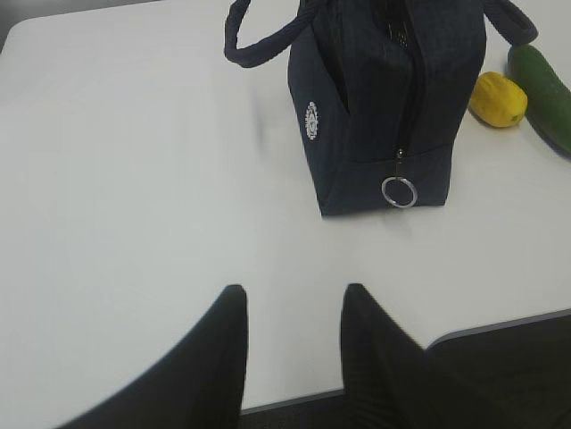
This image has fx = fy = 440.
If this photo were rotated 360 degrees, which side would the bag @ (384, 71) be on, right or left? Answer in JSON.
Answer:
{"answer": "right"}
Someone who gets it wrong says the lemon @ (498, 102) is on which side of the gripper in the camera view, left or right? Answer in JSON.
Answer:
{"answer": "left"}
